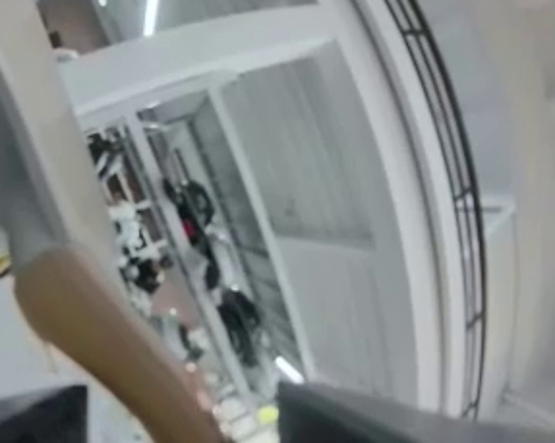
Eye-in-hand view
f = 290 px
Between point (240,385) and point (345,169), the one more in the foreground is point (240,385).
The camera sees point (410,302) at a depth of 1.91 metres.
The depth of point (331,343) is 3.45 metres.
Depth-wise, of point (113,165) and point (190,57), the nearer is point (190,57).
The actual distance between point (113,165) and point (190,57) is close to 0.78 metres.
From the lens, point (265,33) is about 1.32 metres away.
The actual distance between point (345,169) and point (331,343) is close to 2.16 metres.
